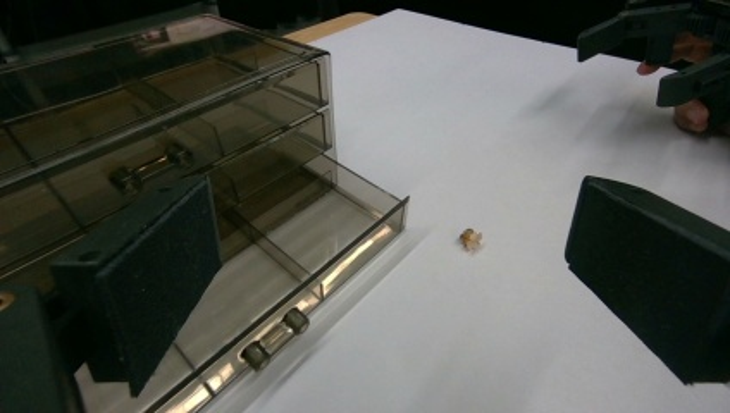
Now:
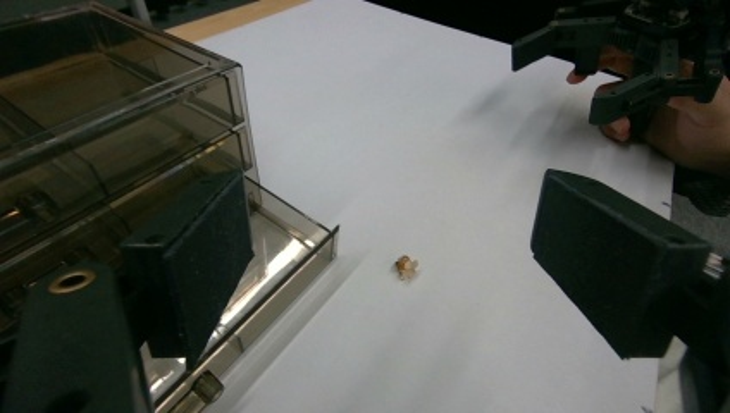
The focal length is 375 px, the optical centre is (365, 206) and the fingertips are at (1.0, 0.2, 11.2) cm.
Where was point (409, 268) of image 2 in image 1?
[474, 239]
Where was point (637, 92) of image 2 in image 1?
[711, 71]
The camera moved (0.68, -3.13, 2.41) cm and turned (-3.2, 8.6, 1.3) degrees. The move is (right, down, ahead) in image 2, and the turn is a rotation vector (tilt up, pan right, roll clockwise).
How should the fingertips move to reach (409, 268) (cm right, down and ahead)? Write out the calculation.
Match in image 1: (474, 239)
Lens distortion: small
Corrected for the turn = (474, 239) rotated by (3.2, -8.6, -1.3) degrees = (415, 215)
Parallax in y = 215 - 268 = -53 px
Pixels from centre = 215 - 206 = 9 px
Depth = (focal length × move down - pixels from centre × move ahead) / parallax = (375 × (-3.13) - 9 × 2.41) / (-53) = (-1173.75 - 21.69) / (-53) = -1195.44 / (-53) = 22.6 cm
Right of the camera = (x - centre x) × depth / focal length = (409 - 365) × 22.6 / 375 = 2.7 cm
Down from the camera = (y - centre y) × depth / focal length = (268 - 206) × 22.6 / 375 = 3.7 cm
Offset = (right, down, depth) - fingertips = (2.7, 3.7, 22.6) - (1.0, 0.2, 11.2) = (1.7, 3.5, 11.4) cm
Would closing now pinch that exact spot? no
